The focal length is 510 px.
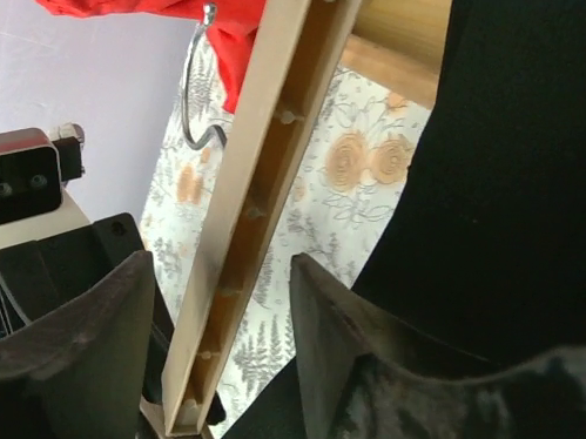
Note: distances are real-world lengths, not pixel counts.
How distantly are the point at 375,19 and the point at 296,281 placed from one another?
242 millimetres

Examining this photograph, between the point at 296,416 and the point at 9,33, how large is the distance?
595 millimetres

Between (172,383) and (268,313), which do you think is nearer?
(172,383)

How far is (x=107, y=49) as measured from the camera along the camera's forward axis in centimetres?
61.5

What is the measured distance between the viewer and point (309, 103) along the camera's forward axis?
0.392ft

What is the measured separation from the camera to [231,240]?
0.14 m

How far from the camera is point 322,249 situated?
343 millimetres

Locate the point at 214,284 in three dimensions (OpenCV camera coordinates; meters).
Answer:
(-0.022, 0.018, 0.141)

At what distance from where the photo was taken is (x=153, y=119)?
675 mm

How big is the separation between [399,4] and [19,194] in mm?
242

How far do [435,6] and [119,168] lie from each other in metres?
0.51

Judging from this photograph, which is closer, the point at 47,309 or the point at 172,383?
the point at 172,383

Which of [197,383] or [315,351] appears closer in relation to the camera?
[315,351]

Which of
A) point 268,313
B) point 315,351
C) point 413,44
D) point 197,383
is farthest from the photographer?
point 268,313

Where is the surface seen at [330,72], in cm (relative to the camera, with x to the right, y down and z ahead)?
(0.8, -3.3, 11.5)

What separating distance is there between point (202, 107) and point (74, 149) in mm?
308

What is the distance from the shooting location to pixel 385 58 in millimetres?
241

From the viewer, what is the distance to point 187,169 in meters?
0.57

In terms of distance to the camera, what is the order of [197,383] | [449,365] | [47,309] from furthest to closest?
1. [47,309]
2. [197,383]
3. [449,365]

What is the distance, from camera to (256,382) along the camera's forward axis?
1.265 feet

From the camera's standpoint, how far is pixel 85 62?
609 millimetres

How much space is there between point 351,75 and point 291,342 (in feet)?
0.61

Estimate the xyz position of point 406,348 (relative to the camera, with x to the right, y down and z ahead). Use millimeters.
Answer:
(17, 20, 81)
